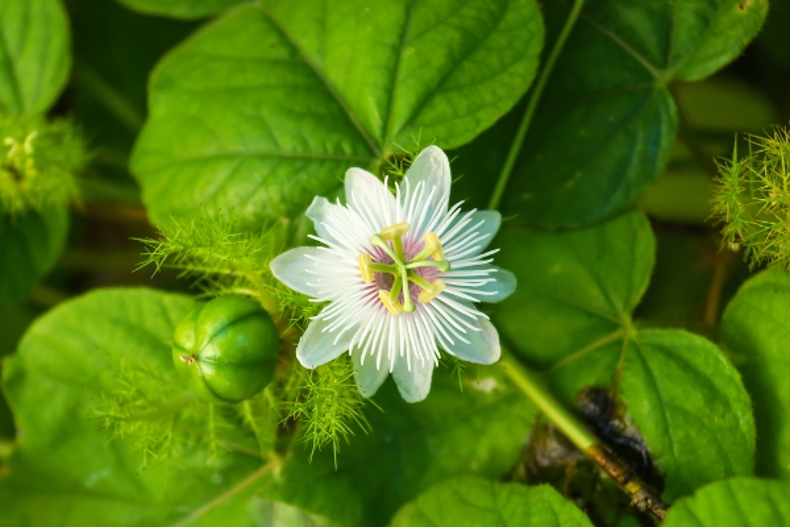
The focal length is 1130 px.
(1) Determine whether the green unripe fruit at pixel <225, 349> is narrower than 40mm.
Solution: yes
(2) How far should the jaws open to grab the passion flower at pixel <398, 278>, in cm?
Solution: 4.0cm
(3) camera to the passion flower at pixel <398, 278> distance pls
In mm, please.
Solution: 181mm
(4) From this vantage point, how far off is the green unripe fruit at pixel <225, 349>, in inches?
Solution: 7.1in
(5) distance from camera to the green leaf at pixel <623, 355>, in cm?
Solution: 21.3cm
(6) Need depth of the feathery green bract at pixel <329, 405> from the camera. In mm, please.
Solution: 189mm
